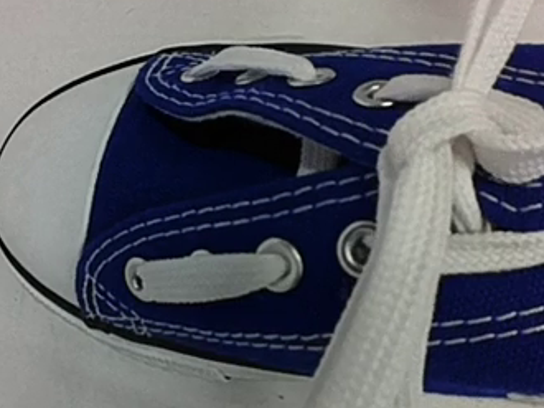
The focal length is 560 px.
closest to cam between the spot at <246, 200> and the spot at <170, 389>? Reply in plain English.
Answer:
Between the spot at <170, 389> and the spot at <246, 200>, the nearer to the camera turns out to be the spot at <246, 200>.
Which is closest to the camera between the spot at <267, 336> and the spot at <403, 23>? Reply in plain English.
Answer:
Of the two, the spot at <267, 336> and the spot at <403, 23>, the one nearest the camera is the spot at <267, 336>.
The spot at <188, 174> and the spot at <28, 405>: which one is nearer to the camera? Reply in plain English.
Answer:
Checking the spot at <188, 174> against the spot at <28, 405>, the one with less depth is the spot at <188, 174>.
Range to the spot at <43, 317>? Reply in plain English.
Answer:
The estimated depth of the spot at <43, 317> from the camera is 17.8 cm.
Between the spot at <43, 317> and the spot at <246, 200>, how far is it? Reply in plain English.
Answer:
The 3D distance between the spot at <246, 200> and the spot at <43, 317> comes to 11.3 cm.
